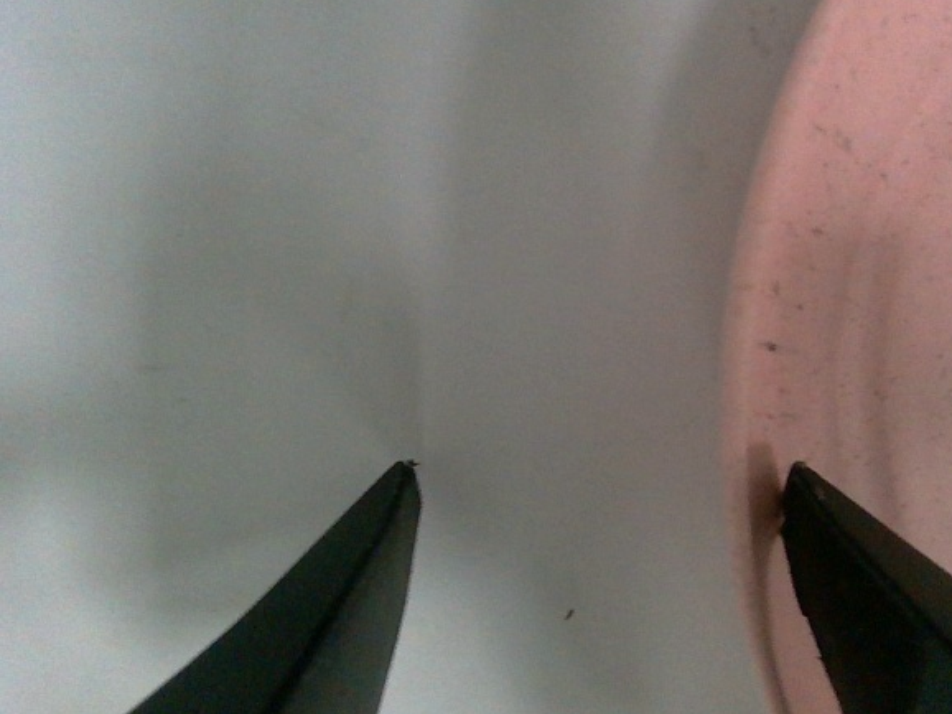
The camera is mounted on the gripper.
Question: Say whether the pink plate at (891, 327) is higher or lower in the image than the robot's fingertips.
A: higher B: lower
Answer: A

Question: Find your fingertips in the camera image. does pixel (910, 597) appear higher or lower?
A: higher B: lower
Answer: B

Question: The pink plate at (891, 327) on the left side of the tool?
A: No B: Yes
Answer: A

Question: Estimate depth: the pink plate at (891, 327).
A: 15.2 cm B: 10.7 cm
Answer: B

